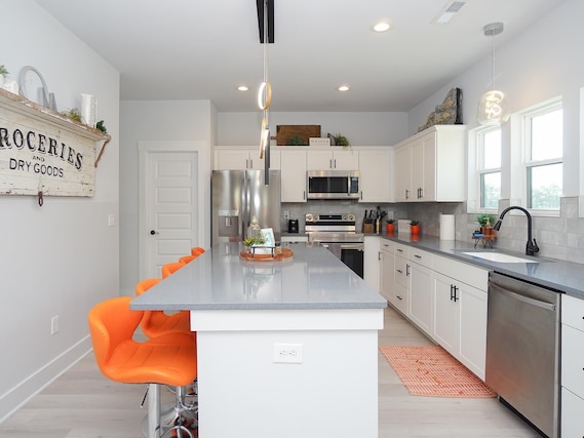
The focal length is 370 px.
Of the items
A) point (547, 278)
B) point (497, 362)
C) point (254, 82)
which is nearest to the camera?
point (547, 278)

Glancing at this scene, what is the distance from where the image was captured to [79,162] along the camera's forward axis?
2999 millimetres

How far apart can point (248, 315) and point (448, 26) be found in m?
2.82

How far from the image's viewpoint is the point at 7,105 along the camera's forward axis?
2110mm

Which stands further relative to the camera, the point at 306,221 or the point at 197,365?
the point at 306,221

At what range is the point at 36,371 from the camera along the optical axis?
2.53 metres

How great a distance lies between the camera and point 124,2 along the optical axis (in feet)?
8.48

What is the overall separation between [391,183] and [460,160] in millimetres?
1428

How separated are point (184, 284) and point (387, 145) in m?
4.67

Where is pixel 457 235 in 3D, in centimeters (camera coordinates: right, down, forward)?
(186, 19, 422)

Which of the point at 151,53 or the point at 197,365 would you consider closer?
the point at 197,365

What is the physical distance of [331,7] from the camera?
270 centimetres

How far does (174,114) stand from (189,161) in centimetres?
66

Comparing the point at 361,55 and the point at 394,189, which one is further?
the point at 394,189

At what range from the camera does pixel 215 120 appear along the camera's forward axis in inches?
211

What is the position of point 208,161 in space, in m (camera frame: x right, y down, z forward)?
(-1.15, -0.79, 5.04)

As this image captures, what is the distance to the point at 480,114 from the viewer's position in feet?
10.2

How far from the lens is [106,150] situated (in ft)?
11.8

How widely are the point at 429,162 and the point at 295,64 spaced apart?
72.9 inches

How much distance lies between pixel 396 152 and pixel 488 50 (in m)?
1.95

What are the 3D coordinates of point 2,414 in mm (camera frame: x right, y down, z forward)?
(-1772, 1200, 2192)

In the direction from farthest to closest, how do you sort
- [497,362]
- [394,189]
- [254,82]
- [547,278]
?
[394,189] > [254,82] > [497,362] > [547,278]

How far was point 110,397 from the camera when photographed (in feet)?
8.13
